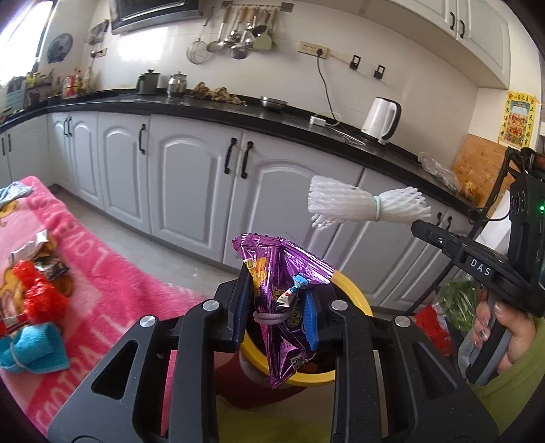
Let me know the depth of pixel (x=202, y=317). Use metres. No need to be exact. 0.07 m
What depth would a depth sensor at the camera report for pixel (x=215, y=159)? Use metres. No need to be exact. 0.68 m
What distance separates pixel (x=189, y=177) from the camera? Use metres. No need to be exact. 0.74 m
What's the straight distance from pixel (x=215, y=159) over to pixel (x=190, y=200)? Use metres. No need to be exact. 0.21 m
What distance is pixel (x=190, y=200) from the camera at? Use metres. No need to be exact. 0.79 m
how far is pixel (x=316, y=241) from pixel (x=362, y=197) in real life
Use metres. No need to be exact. 0.59 m
